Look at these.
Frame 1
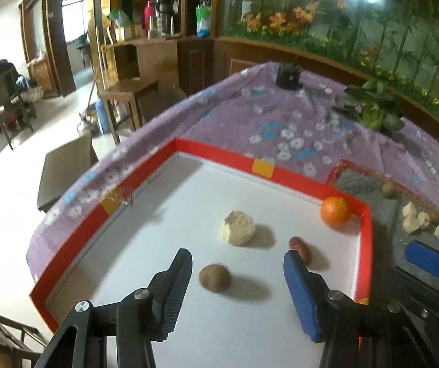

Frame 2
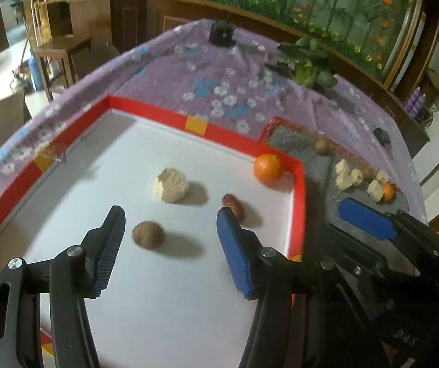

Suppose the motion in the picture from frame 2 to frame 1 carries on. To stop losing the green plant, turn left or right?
right
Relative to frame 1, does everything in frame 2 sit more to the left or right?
left
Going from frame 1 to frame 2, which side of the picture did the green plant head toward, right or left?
left
